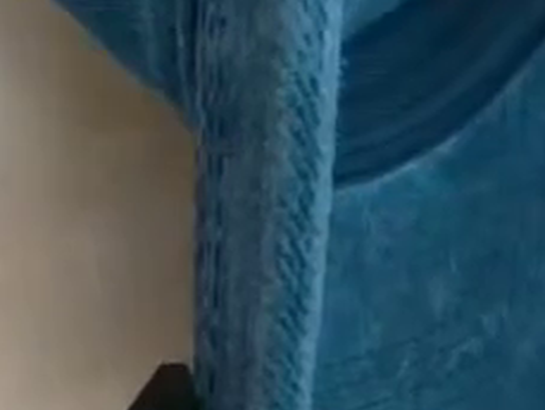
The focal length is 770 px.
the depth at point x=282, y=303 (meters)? Approx. 0.073m
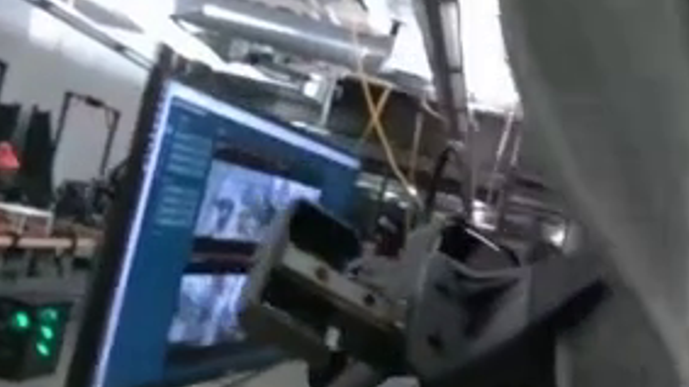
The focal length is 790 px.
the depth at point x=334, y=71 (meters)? Approx. 5.840m
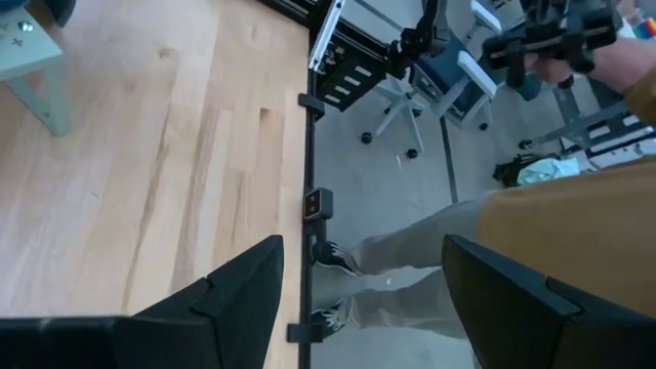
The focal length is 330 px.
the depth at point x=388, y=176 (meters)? Approx. 2.013m
